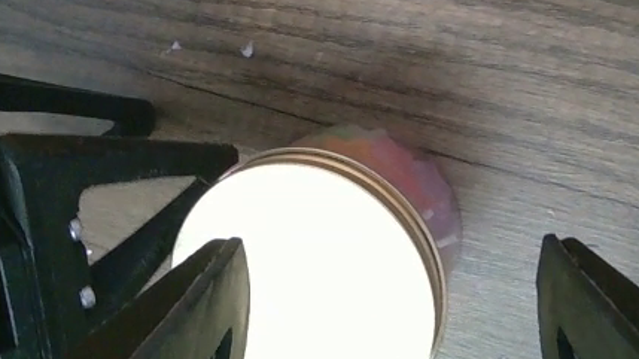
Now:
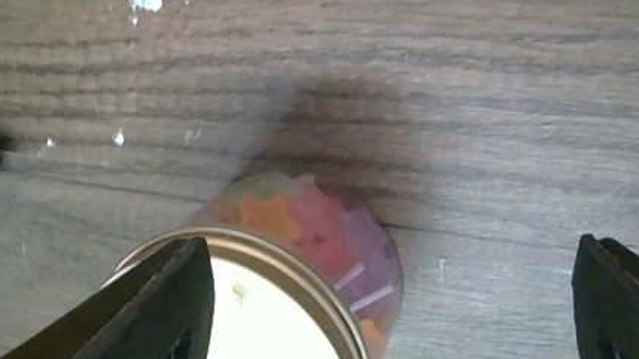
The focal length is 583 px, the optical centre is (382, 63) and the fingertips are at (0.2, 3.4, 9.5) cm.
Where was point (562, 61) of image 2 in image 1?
out of view
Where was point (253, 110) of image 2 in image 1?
[390, 41]
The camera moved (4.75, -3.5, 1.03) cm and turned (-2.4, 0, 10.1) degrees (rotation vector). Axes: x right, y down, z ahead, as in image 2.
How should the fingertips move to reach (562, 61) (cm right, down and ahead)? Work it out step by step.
Match in image 1: out of view, so can't triangulate
Estimated depth ≈ 18.1 cm
Right of the camera = (x - centre x) × depth / focal length = (562 - 382) × 18.1 / 583 = 5.6 cm
Down from the camera = (y - centre y) × depth / focal length = (61 - 63) × 18.1 / 583 = -0.1 cm
Offset = (right, down, depth) - fingertips = (5.6, -0.1, 18.1) - (0.2, 3.4, 9.5) = (5.4, -3.5, 8.6) cm
Between the fingers? no
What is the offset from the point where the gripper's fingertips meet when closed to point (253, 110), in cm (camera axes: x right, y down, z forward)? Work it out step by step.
Match in image 1: (390, 41)
Lens distortion: small
Without the rotation = (390, 41) rotated by (2.4, 0, -10.1) degrees = (384, 16)
Parallax in x = 384 - 253 = 131 px
Pixels from centre = 384 - 382 = 2 px
Depth = (focal length × move right - pixels from centre × move ahead) / parallax = (583 × 4.75 - 2 × 1.03) / 131 = (2769.25 - 2.06) / 131 = 2767.19 / 131 = 21.1 cm
Right of the camera = (x - centre x) × depth / focal length = (253 - 382) × 21.1 / 583 = -4.7 cm
Down from the camera = (y - centre y) × depth / focal length = (110 - 63) × 21.1 / 583 = 1.7 cm
Offset = (right, down, depth) - fingertips = (-4.7, 1.7, 21.1) - (0.2, 3.4, 9.5) = (-4.9, -1.7, 11.6) cm
Between the fingers? no
